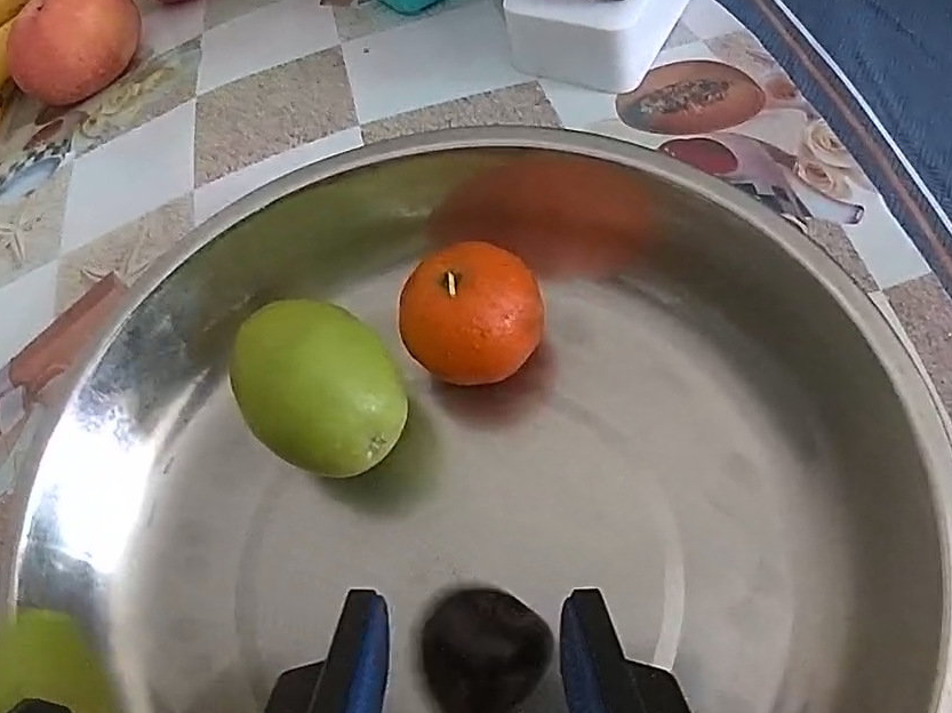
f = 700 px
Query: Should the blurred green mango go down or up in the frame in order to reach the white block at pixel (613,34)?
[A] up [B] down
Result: [A] up
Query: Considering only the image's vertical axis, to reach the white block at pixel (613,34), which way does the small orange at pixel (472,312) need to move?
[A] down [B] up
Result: [B] up
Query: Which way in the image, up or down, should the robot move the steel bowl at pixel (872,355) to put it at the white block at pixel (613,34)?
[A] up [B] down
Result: [A] up
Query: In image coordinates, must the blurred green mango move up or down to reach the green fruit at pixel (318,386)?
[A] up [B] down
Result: [A] up
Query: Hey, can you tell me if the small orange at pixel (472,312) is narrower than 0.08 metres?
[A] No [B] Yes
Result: [B] Yes
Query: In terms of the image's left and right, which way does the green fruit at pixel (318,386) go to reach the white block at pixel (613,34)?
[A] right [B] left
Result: [A] right
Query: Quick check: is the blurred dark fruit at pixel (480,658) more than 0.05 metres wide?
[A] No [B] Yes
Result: [A] No
